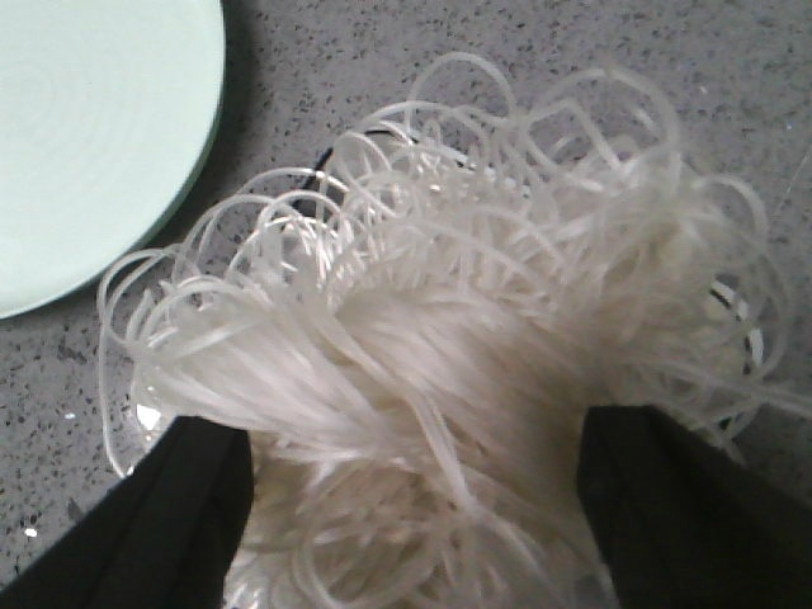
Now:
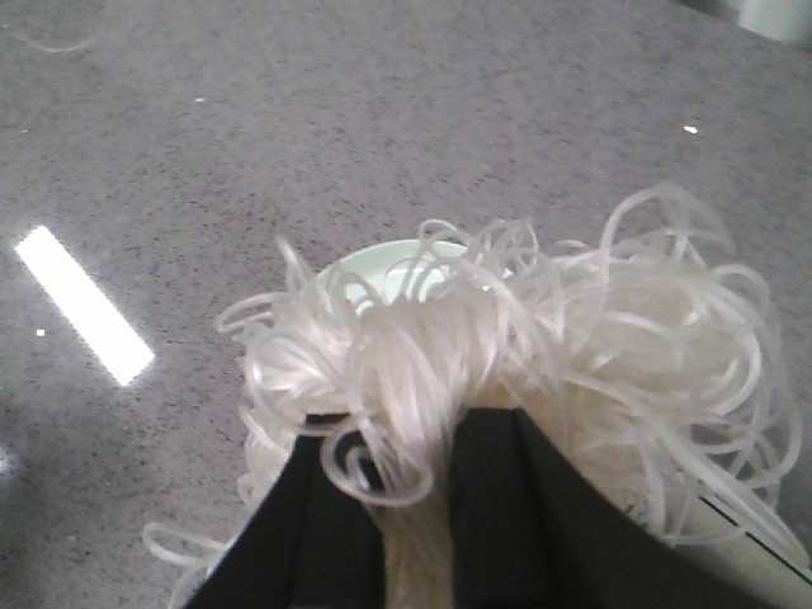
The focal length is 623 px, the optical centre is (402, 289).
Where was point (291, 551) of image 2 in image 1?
on the gripper
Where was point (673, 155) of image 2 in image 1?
out of view
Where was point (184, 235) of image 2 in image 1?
out of view
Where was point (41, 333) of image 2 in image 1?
out of view
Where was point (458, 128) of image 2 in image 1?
out of view
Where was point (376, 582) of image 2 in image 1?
on the gripper
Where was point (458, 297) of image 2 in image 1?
moved
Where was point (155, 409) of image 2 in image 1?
out of view
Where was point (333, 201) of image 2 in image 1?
out of view
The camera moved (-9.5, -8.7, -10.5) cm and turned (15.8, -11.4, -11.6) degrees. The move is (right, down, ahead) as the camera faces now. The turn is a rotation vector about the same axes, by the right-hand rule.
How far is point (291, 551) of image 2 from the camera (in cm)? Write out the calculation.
Match in image 1: it moves with the camera, so can't triangulate
Depth by eye ≈ 7.5 cm
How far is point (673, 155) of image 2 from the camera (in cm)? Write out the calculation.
Match in image 1: out of view, so can't triangulate
Depth by eye ≈ 43.0 cm
